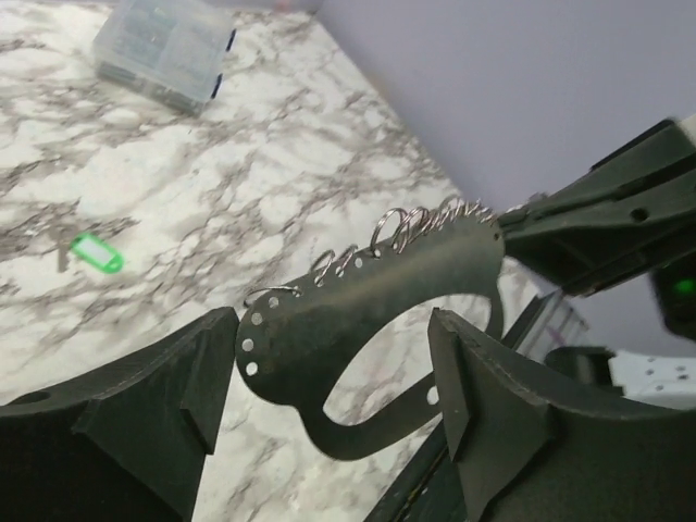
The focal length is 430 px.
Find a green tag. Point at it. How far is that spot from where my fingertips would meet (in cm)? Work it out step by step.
Where the fingertips would meet: pixel (332, 320), depth ≈ 14.9 cm
Green tag: pixel (90, 249), depth ≈ 39.9 cm
Forward = object depth − fingertip depth = 39.9 − 14.9 = 25.0 cm
Right of the fingertips ≈ -23.9 cm
Down from the fingertips ≈ -3.5 cm
Straight-line distance = √(forward² + right² + down²) = √(25.0² + (-23.9)² + (-3.5)²) = 34.8 cm
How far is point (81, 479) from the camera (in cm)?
6.6
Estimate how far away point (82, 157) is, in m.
0.44
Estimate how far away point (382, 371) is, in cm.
50.9
